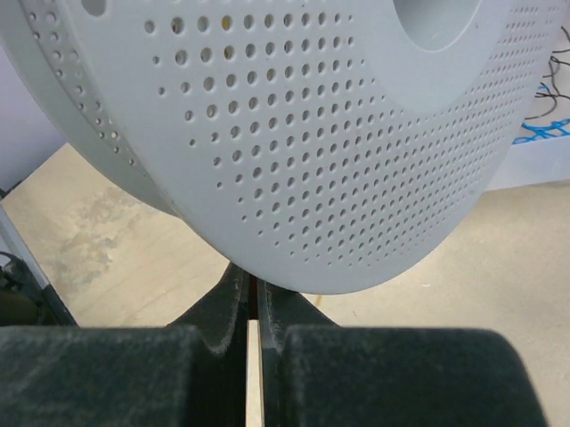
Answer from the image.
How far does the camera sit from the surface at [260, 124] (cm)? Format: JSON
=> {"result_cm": 7.7}
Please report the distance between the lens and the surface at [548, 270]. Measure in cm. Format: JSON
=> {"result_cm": 30.0}
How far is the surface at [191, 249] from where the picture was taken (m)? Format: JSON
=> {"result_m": 0.394}
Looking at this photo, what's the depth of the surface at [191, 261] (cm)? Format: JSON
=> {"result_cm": 38.7}
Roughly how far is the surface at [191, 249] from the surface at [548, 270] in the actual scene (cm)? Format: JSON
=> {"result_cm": 30.7}
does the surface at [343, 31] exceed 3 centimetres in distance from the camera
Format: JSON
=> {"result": true}
